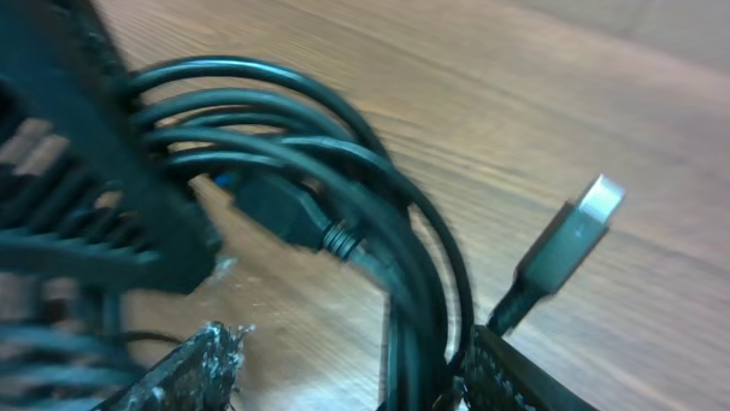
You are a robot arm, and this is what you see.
### How distant is the surface at column 83, row 174 from the surface at column 375, row 344?
approximately 22.3 cm

### How far would I have to move to get from the surface at column 157, row 76 to the surface at column 330, row 163 in a straight line?
approximately 4.7 cm

### In this picture, how far from the camera is the surface at column 375, row 344?
approximately 26.8 cm

### Estimate depth: the surface at column 83, row 174.
approximately 8.0 cm

### depth of the surface at column 157, row 76
approximately 9.2 cm

